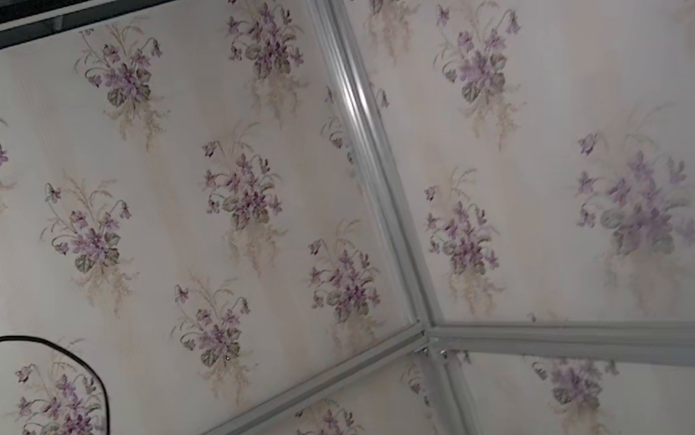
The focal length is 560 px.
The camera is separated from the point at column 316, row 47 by 912 millimetres.
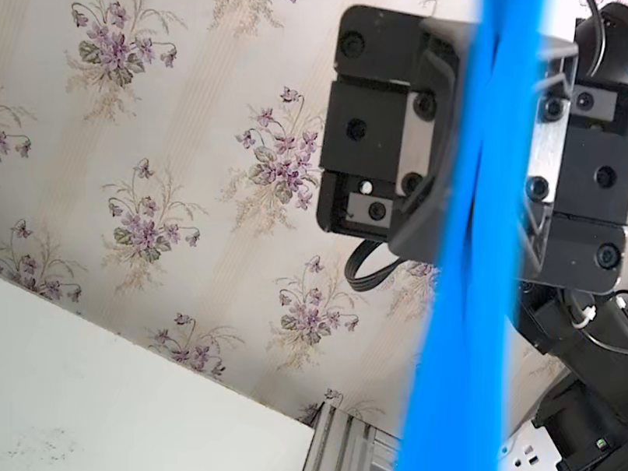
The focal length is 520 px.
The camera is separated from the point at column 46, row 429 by 640 millimetres.
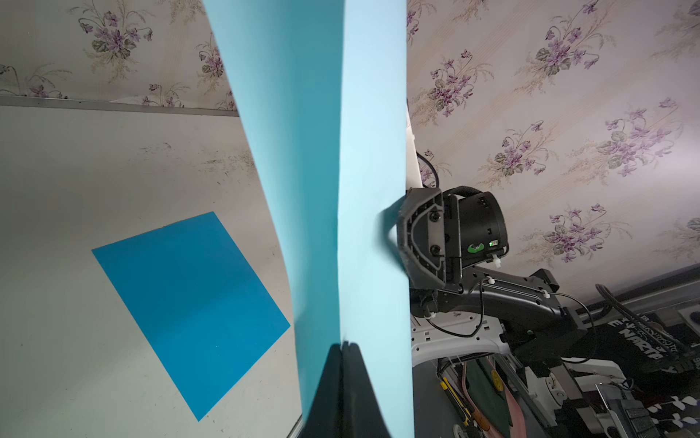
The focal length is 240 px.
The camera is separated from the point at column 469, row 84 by 618 millimetres.
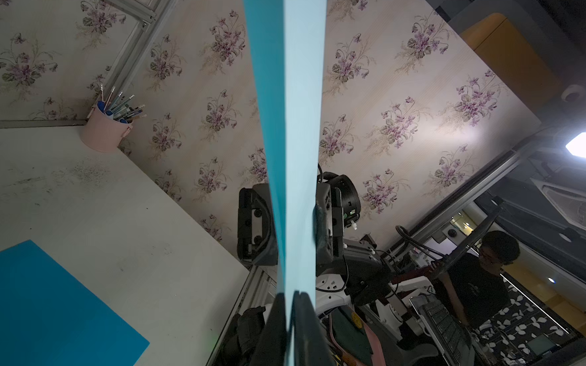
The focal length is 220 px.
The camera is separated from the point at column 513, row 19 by 1571 millimetres.
